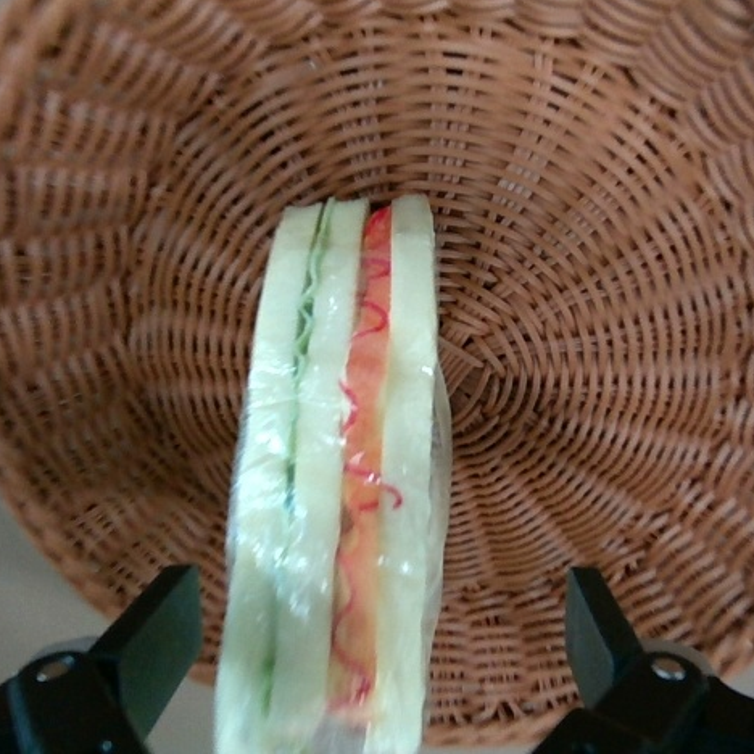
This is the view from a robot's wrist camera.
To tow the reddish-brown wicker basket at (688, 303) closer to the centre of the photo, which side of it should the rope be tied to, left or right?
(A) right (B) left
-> (B)
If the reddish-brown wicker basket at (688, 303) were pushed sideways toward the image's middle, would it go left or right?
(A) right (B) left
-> (B)
